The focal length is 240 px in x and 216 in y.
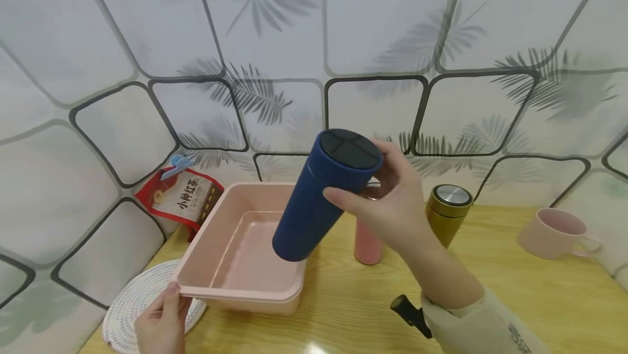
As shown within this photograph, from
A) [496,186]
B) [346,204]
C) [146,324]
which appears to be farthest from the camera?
[496,186]

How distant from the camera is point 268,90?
0.48 m

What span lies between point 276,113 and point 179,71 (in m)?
0.21

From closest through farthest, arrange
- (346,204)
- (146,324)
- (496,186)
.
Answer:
(346,204)
(146,324)
(496,186)

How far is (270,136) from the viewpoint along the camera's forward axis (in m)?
0.55

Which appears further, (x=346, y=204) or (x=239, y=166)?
(x=239, y=166)

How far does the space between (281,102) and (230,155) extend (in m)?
0.23

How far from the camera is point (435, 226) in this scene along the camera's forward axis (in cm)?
42.8

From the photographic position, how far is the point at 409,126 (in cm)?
50.3

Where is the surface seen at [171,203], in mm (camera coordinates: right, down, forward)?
(-326, 68, 541)

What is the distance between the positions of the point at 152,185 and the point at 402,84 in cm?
55.2

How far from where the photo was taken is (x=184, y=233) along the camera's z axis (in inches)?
24.17

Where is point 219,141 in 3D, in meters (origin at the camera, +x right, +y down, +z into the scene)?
(-0.235, -0.098, 0.595)

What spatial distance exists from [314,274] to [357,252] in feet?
0.35

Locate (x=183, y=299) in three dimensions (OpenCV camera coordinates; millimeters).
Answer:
(-213, 225, 389)

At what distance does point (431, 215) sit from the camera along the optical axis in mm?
423

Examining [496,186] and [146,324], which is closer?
[146,324]

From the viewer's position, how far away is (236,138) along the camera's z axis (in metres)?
0.58

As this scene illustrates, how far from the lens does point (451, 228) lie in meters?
0.42

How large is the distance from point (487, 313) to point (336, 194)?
0.632ft

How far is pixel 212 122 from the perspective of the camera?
1.831 ft

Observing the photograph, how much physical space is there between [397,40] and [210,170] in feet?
1.86

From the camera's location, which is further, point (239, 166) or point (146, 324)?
point (239, 166)
